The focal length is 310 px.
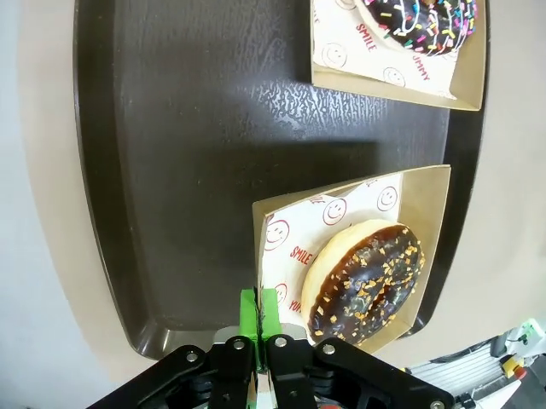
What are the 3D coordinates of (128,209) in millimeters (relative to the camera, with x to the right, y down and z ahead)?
(-104, -1, 216)

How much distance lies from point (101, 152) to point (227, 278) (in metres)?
0.140

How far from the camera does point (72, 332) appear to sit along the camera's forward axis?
0.261 metres

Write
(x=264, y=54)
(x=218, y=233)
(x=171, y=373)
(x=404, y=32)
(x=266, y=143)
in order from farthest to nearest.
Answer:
(x=218, y=233)
(x=266, y=143)
(x=264, y=54)
(x=404, y=32)
(x=171, y=373)

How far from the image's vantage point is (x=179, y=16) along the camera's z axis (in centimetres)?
16.7

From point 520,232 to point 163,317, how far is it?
1.359 feet

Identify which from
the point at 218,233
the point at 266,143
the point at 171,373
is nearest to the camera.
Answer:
the point at 171,373

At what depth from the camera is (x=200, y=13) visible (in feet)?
0.552

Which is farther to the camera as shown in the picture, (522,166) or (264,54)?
(522,166)

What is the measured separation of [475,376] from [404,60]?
97.6 centimetres

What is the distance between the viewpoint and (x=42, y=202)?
0.672 feet

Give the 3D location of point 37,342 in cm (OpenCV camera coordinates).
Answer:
(-26.5, 15.2, 26.3)

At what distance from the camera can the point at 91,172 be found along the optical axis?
0.186m

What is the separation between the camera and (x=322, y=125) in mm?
208

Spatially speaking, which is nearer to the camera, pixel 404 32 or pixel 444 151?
pixel 404 32

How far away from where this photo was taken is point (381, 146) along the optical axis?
0.719ft

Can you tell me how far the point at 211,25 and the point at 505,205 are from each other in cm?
33.2

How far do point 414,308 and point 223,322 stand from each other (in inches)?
6.59

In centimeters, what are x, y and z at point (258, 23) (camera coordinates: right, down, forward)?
(-0.6, -12.1, 17.5)

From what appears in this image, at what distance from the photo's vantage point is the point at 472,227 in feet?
0.889

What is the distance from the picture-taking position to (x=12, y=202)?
20.0 cm

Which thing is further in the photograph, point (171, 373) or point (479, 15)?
point (479, 15)

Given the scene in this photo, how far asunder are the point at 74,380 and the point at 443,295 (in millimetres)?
466
